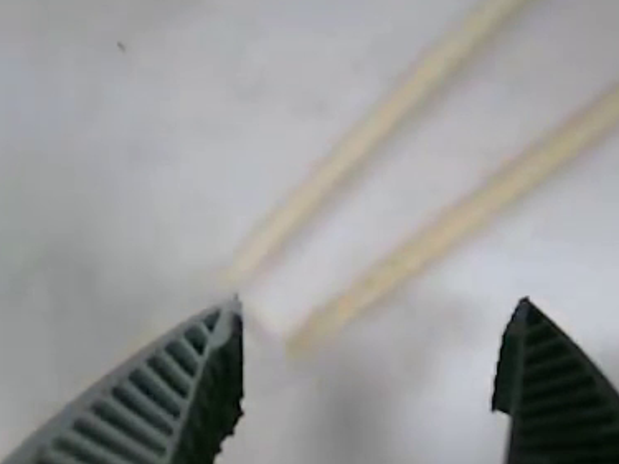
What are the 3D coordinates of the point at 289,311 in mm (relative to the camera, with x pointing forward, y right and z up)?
(162, -4, -17)

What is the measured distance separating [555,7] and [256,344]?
9.2cm

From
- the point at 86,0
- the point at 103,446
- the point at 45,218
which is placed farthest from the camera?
the point at 45,218

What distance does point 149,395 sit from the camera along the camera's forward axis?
10.5cm

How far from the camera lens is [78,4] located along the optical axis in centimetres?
14.2

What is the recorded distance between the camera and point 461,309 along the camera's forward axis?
155 millimetres

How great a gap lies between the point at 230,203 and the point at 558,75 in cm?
6.8

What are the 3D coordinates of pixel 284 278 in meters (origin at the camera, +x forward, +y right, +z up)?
(0.159, -0.005, -0.010)

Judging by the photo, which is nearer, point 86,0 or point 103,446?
point 103,446

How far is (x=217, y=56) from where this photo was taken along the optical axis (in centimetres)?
14.2

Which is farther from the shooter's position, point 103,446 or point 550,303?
point 550,303

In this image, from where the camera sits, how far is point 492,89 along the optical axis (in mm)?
136

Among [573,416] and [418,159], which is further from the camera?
[418,159]

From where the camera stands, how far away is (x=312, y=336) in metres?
0.163

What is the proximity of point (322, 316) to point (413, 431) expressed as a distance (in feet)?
0.112

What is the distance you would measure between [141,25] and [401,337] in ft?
0.273

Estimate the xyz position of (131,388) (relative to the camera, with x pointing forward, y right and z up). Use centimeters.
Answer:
(10.5, -2.5, -2.2)

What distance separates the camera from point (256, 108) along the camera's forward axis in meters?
0.145

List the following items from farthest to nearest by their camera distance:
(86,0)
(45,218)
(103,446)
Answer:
(45,218), (86,0), (103,446)

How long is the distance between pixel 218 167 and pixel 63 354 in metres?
0.063

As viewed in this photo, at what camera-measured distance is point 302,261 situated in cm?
15.7

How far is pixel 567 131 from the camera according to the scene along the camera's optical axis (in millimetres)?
137

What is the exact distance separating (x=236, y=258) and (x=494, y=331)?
0.182ft
